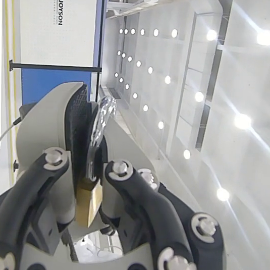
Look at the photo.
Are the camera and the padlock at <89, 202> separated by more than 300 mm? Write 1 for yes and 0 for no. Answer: 0
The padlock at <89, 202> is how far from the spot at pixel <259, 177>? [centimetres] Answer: It's about 417.7 cm.
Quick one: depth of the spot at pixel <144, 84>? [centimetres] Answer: Estimated at 654.7 cm.
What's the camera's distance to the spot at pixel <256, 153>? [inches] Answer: Maybe 152.2 in.
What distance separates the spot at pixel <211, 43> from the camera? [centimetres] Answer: Maybe 446.7 cm.
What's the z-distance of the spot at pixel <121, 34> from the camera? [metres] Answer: It's 6.310 m away.
